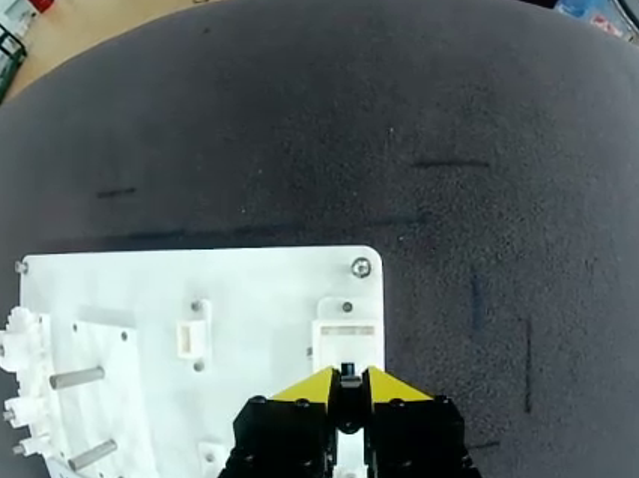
i need the depth for the point at (119,116)
I need it in millimetres. -> 202 millimetres
Depth check: is the point at (142,184) in front of the point at (514,284) from the camera's point of view? Return a boolean. -> false
Who's farther from the camera here, the point at (426,230) or the point at (351,14)? -> the point at (351,14)
